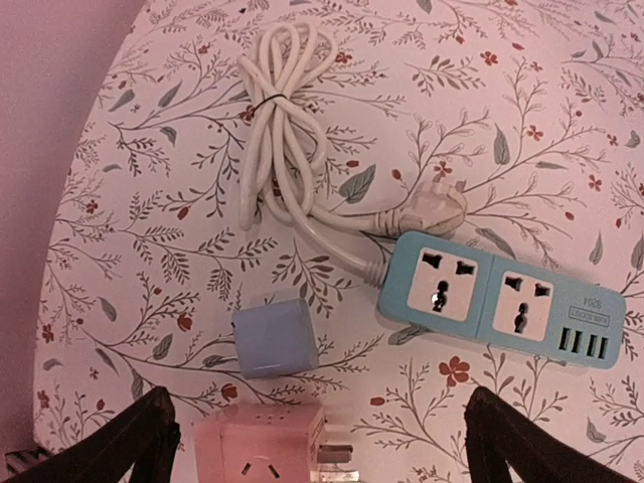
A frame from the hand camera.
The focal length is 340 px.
Q: I'm trying to figure out where the turquoise power strip is compared to the tips of the gripper fingers. Can you give me x, y, z in mm? The axes follow the camera: x right, y up, z backward.
A: (69, 25, -81)
